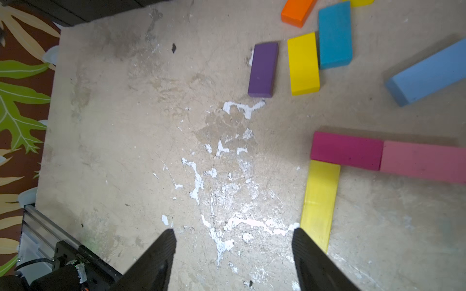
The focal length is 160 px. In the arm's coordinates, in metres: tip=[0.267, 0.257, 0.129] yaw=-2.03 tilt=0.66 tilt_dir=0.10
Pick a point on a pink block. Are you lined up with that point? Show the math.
Pink block: pixel (423, 161)
Spot straight below the gripper: (270, 196)
Offset right in the image: about 0.138 m
Offset up in the image: about 0.041 m
Image right, in the arm's axes = (cos(yaw), sin(yaw)) = (cos(-2.03), sin(-2.03)) = (-0.443, -0.896)
Image up, in the arm's axes = (-sin(yaw), cos(yaw)) = (0.896, -0.443)
Move = offset right * image right + offset up * image up = 0.138 * (-0.443, -0.896) + 0.041 * (0.896, -0.443) = (-0.024, -0.142) m
Goal = tip + move = (0.267, 0.257) + (-0.024, -0.142) = (0.243, 0.115) m
Length of the move = sqrt((-0.024)^2 + (-0.142)^2) = 0.144 m
Lined up (within 0.02 m)? 0.144 >= 0.02, so no
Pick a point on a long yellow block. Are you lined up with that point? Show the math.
Long yellow block: pixel (319, 202)
Spot straight below the gripper: (270, 196)
Offset right in the image: about 0.054 m
Offset up in the image: about 0.001 m
Image right, in the arm's axes = (cos(yaw), sin(yaw)) = (cos(-2.03), sin(-2.03)) = (-0.443, -0.896)
Image up, in the arm's axes = (-sin(yaw), cos(yaw)) = (0.896, -0.443)
Move = offset right * image right + offset up * image up = 0.054 * (-0.443, -0.896) + 0.001 * (0.896, -0.443) = (-0.023, -0.049) m
Goal = tip + move = (0.267, 0.257) + (-0.023, -0.049) = (0.244, 0.208) m
Length of the move = sqrt((-0.023)^2 + (-0.049)^2) = 0.054 m
Lined up (within 0.02 m)? 0.054 >= 0.02, so no
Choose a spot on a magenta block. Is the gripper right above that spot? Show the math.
Magenta block: pixel (346, 149)
Spot straight below the gripper: (270, 196)
Offset right in the image: about 0.080 m
Offset up in the image: about 0.052 m
Image right, in the arm's axes = (cos(yaw), sin(yaw)) = (cos(-2.03), sin(-2.03)) = (-0.443, -0.896)
Image up, in the arm's axes = (-sin(yaw), cos(yaw)) = (0.896, -0.443)
Move = offset right * image right + offset up * image up = 0.080 * (-0.443, -0.896) + 0.052 * (0.896, -0.443) = (0.011, -0.095) m
Goal = tip + move = (0.267, 0.257) + (0.011, -0.095) = (0.278, 0.162) m
Length of the move = sqrt(0.011^2 + (-0.095)^2) = 0.096 m
Lined up (within 0.02 m)? 0.096 >= 0.02, so no
